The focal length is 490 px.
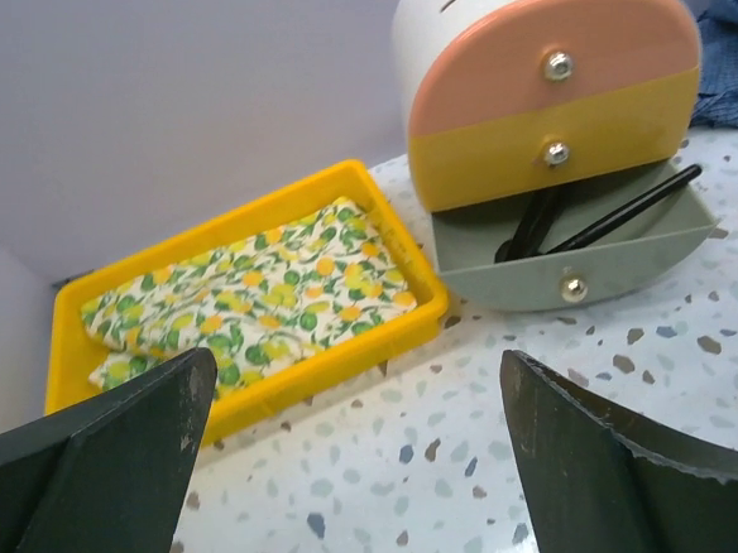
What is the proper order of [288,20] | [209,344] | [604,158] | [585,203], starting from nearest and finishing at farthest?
[604,158] < [209,344] < [585,203] < [288,20]

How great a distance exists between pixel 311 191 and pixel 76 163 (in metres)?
0.273

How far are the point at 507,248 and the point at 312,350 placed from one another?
209mm

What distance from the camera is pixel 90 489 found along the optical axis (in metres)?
0.085

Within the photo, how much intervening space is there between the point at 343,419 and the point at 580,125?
31.6 cm

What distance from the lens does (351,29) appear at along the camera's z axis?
0.558 metres

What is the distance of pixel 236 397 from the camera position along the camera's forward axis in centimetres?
40.8

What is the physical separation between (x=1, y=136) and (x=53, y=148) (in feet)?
0.152

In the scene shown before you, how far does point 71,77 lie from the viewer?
1.676 feet

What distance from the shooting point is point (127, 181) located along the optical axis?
60.7cm

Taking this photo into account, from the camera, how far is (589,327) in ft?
1.431

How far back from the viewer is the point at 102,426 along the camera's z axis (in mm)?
89

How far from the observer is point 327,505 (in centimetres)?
39.5

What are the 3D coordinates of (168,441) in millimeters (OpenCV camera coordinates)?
(-47, 39, 116)

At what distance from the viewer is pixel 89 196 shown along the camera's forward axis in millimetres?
606

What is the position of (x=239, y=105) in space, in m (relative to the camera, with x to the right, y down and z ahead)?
(-0.152, -0.201, 0.582)

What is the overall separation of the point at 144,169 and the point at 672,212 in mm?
569

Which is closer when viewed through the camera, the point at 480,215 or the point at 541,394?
the point at 541,394

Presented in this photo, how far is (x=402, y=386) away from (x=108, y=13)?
0.456 m

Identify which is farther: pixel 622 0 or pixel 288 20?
pixel 288 20

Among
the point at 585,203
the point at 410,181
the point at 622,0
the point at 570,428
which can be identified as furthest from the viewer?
the point at 410,181

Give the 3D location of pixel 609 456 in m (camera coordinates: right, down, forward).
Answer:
(0.039, 0.029, 0.077)

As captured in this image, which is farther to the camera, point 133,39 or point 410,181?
point 410,181
